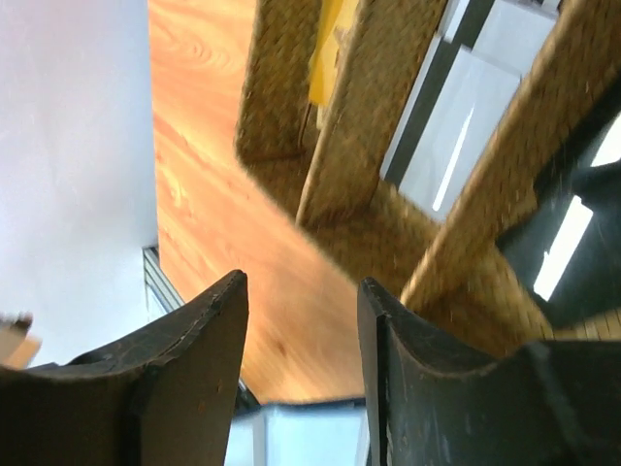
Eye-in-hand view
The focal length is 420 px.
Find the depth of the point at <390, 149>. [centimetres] 25.2 centimeters or so.
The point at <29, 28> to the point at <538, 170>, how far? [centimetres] Approximately 58.4 centimeters.
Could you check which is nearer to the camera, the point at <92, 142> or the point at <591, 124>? The point at <591, 124> is the nearer one.
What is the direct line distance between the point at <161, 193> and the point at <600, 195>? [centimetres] Approximately 56.6 centimeters.
